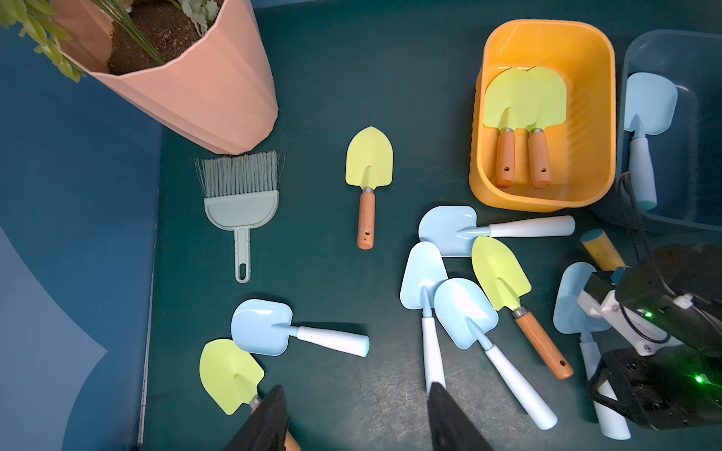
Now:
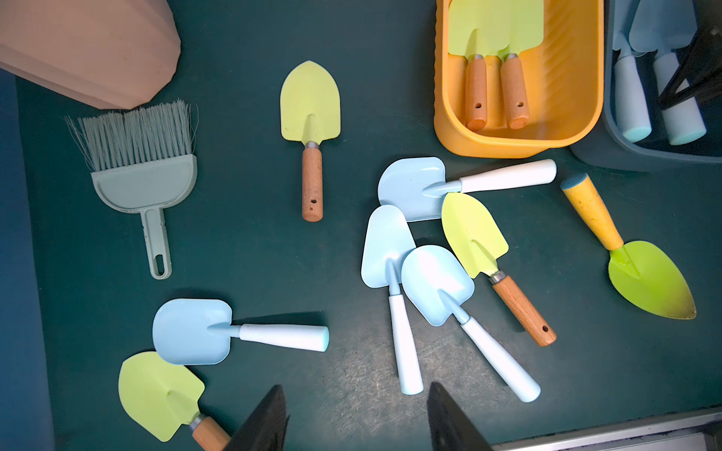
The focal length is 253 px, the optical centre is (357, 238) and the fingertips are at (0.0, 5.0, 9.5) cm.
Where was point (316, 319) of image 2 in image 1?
[359, 330]
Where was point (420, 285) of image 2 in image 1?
[450, 311]
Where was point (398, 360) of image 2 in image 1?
[427, 375]
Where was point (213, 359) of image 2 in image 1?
[273, 351]
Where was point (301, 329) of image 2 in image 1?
[347, 336]
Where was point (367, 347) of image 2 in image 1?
[399, 359]
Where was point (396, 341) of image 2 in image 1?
[426, 357]
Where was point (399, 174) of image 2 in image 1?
[437, 217]
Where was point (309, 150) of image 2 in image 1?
[366, 194]
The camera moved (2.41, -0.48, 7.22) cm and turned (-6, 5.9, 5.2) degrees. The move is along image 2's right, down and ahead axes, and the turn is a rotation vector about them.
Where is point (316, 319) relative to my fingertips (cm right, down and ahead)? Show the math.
Same point in image 1: (359, 330)
Lens distortion: small
Corrected for the turn = (359, 330) rotated by (6, -5.9, -5.2) degrees = (340, 302)
Parallax in x = 340 - 316 = 24 px
Pixels from centre = 340 - 357 = -17 px
Depth = (focal length · move right - pixels from centre · move ahead) / parallax = (253 · 2.41 - (-17) · 7.22) / 24 = (609.73 - (-122.74)) / 24 = 732.47 / 24 = 30.5 cm
Right of the camera ≈ -4.9 cm
Down from the camera ≈ 9.2 cm
From the fingertips = (right, down, depth) - fingertips = (-4.9, 9.2, 30.5) - (0.0, 5.0, 9.5) = (-4.9, 4.2, 21.0) cm
Between the fingers? no
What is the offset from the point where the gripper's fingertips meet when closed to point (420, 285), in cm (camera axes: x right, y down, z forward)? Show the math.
Same point in image 1: (450, 311)
Lens distortion: small, but non-square pixels can throw off triangulation
Depth by eye ≈ 29.6 cm
Right of the camera ≈ 7.5 cm
Down from the camera ≈ 5.2 cm
From the fingertips = (right, down, depth) - fingertips = (7.5, 5.2, 29.6) - (0.0, 5.0, 9.5) = (7.5, 0.2, 20.1) cm
Between the fingers? no
